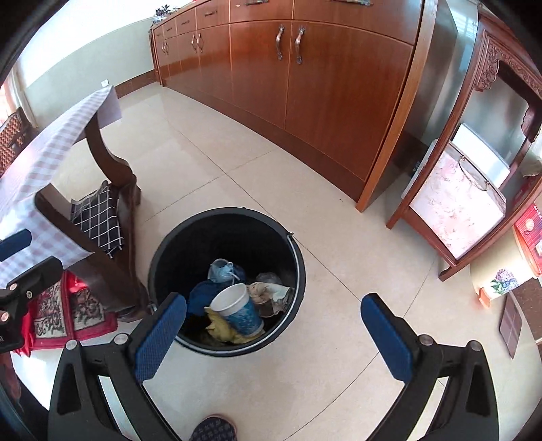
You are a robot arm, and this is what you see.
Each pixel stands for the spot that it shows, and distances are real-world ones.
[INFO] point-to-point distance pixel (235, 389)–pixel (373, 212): 0.699 m
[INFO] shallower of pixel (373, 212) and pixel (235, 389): pixel (235, 389)
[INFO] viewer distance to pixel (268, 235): 0.364 m
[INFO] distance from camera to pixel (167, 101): 1.288 m
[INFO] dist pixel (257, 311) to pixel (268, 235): 0.143 m
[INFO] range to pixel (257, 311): 0.367 m
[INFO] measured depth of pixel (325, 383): 0.397 m
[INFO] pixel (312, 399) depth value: 0.375 m
